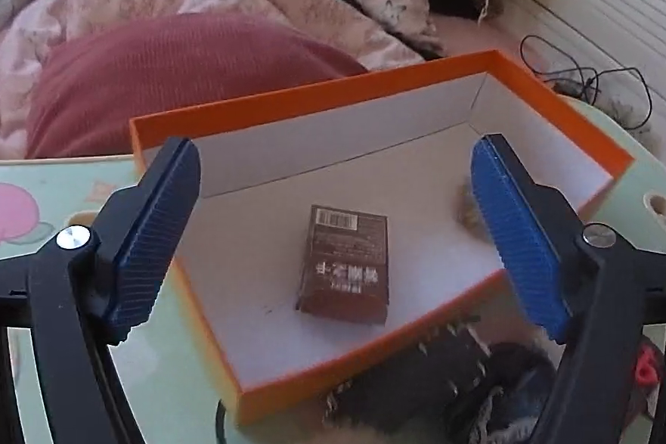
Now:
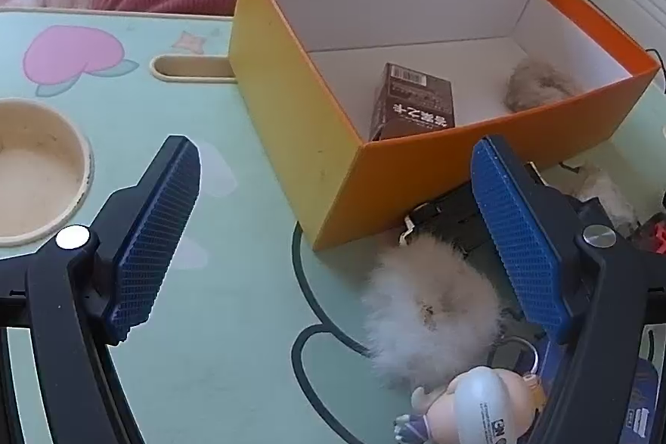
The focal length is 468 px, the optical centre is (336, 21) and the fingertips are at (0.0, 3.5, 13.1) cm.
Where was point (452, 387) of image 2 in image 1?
out of view
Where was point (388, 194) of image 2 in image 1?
[302, 388]
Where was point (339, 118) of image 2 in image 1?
[219, 352]
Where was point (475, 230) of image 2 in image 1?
[403, 402]
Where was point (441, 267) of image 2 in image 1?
out of view
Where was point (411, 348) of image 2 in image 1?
out of view
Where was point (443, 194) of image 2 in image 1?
[369, 369]
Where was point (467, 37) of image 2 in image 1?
[415, 136]
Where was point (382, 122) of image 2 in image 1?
[302, 288]
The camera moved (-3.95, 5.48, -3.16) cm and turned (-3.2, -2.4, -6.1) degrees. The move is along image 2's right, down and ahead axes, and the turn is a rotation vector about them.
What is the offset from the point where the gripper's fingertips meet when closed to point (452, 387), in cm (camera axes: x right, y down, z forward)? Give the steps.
In image 1: out of view, so can't triangulate
Estimated depth ~ 9.9 cm
Right of the camera ~ 3.3 cm
Down from the camera ~ 10.3 cm
Offset = (right, down, depth) - fingertips = (3.3, 10.3, 9.9) - (0.0, 3.5, 13.1) = (3.3, 6.8, -3.2) cm
Would closing now pinch that exact spot? no
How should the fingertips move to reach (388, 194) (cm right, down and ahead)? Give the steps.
In image 1: (302, 388)
Lens distortion: too large to triangulate
Estimated depth ~ 16.1 cm
Right of the camera ~ 1.9 cm
Down from the camera ~ 6.3 cm
Offset = (right, down, depth) - fingertips = (1.9, 6.3, 16.1) - (0.0, 3.5, 13.1) = (1.9, 2.8, 3.0) cm
Would closing now pinch that exact spot? no
